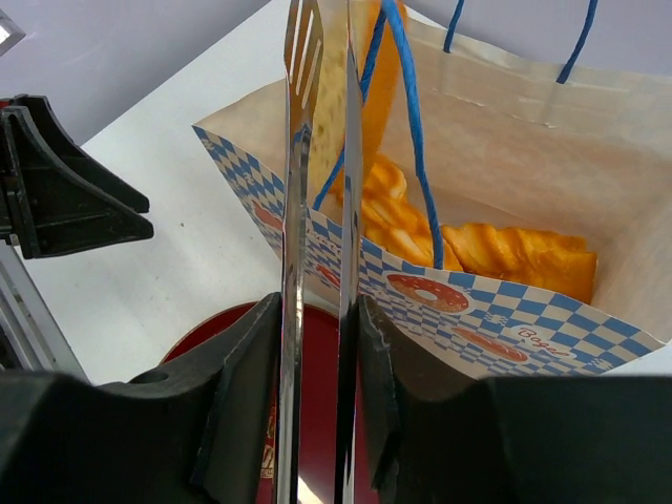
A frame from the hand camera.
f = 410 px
estimated depth of the surface at (614,487) - 0.029 metres.
dist the surface at (168,210) to the surface at (626,219) - 0.536 metres.
more remote of the surface at (168,210) and the surface at (626,219) - The surface at (168,210).
range to the surface at (205,244) - 0.550 metres.
